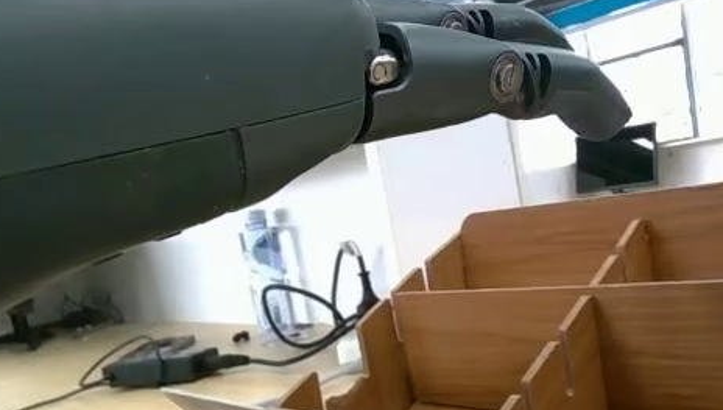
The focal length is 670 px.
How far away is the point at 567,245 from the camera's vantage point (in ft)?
0.943

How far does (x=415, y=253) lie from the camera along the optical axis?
577 millimetres

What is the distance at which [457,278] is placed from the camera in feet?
1.065

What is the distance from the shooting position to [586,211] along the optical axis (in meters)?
0.278

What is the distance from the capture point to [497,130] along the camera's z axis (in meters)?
0.668

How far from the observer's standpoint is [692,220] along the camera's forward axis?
0.244m
